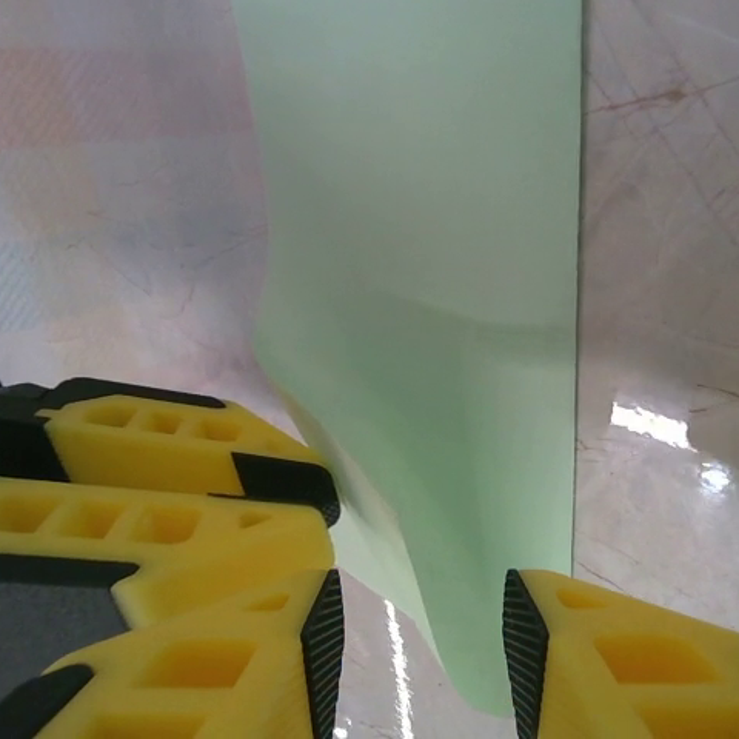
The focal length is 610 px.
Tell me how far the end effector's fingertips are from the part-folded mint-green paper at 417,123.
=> 8.8 centimeters.
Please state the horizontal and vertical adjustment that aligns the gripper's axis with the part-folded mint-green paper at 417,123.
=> 0.1 centimeters left, 6.4 centimeters up.
